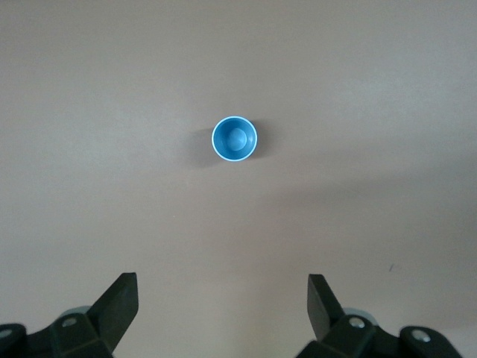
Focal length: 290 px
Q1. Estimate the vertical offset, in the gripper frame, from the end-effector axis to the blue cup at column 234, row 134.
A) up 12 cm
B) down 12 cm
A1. A) up 12 cm

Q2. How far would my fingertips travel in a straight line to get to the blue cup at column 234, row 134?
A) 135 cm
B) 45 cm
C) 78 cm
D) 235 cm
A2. B) 45 cm

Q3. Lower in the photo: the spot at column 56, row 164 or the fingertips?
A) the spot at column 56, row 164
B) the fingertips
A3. B) the fingertips

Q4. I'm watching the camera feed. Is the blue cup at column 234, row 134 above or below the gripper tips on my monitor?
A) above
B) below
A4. A) above

